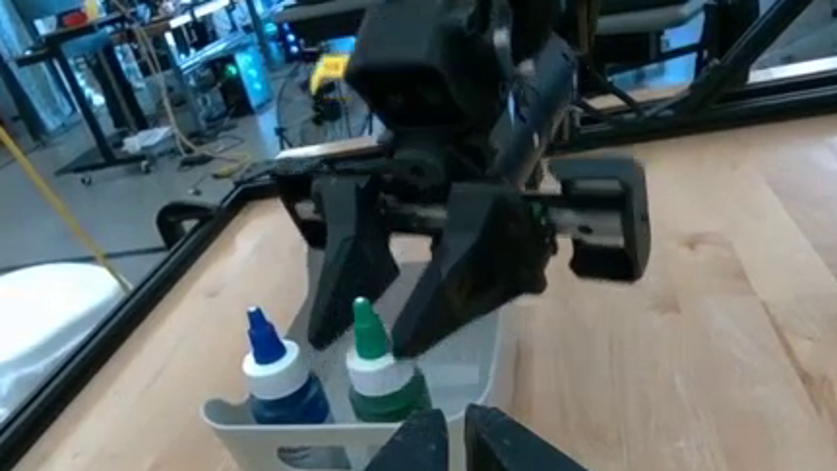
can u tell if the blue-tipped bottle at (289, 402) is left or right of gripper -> left
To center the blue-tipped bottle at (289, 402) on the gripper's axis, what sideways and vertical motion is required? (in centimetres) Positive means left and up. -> 5.6, -7.8
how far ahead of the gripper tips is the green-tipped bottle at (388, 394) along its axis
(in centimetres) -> 13.9
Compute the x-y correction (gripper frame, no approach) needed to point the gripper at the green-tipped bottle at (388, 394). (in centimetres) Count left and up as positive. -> 1.2, -6.6
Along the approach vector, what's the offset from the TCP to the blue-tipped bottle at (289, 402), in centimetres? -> 15.5
